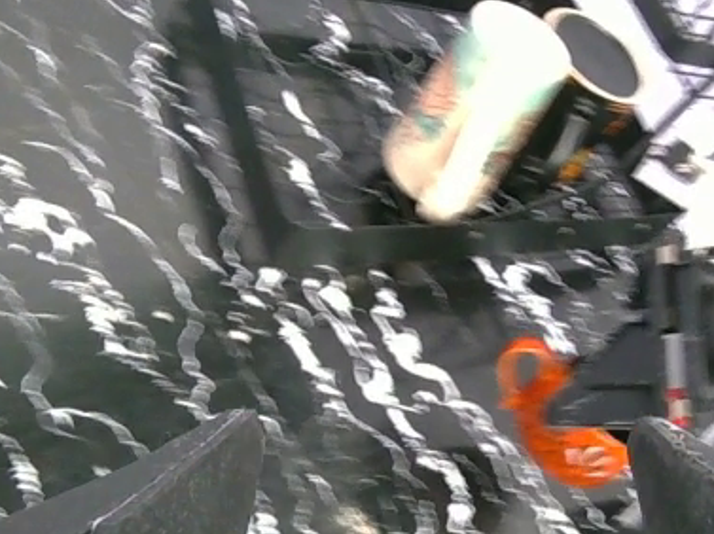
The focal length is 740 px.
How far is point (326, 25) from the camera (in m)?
0.675
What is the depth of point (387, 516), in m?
0.478
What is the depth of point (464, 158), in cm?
51.8
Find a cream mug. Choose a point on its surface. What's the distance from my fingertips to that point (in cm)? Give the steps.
Where the fingertips would meet: pixel (445, 436), depth ≈ 14.9 cm
Cream mug: pixel (449, 148), depth ≈ 53.7 cm
Forward = object depth - fingertip depth = 53.7 - 14.9 = 38.8 cm
Right of the fingertips ≈ -0.2 cm
Down from the fingertips ≈ -15.9 cm
Distance = √(forward² + right² + down²) = √(38.8² + (-0.2)² + (-15.9)²) = 41.9 cm
